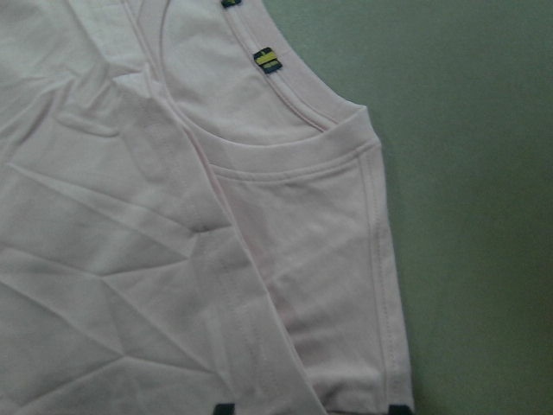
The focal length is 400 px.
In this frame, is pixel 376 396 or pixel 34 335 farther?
pixel 34 335

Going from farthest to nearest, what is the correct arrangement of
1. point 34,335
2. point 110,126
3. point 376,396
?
point 110,126 → point 34,335 → point 376,396

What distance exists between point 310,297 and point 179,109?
13.0cm

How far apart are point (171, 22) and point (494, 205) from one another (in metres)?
0.216

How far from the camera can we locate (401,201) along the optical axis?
206mm

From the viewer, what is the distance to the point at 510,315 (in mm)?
186

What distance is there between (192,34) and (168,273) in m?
0.148

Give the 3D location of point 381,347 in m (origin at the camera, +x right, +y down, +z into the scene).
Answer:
(0.048, 0.065, 0.184)

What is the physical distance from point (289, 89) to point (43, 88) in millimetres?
149

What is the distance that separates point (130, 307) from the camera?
19.9 centimetres

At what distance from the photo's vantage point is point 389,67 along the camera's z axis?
23.0 centimetres

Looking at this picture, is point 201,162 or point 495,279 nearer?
point 495,279

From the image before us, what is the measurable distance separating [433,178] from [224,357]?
5.43 inches

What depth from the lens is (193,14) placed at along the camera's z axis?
0.250m

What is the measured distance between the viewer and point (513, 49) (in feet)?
0.742

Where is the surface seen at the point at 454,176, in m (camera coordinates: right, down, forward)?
(0.092, -0.015, 0.208)

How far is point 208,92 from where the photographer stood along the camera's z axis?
0.235 meters

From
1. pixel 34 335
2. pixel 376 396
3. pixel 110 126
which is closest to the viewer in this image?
pixel 376 396

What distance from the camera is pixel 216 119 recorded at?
0.229 metres

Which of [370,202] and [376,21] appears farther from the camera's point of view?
[376,21]

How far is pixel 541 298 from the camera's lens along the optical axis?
18.7 cm

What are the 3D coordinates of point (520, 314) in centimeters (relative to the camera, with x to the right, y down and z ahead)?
(11.3, 5.0, 18.5)

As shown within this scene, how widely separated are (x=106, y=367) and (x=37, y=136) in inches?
5.45
